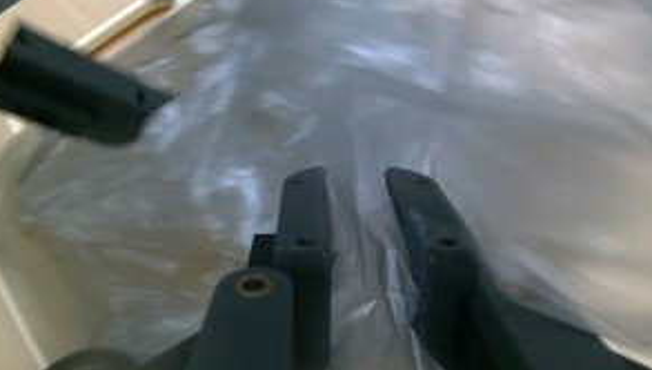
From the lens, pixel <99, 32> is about 38.0 cm away.
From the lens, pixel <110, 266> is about 20.6 cm away.
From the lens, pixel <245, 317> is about 6.2 cm away.
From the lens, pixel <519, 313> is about 6.5 cm away.
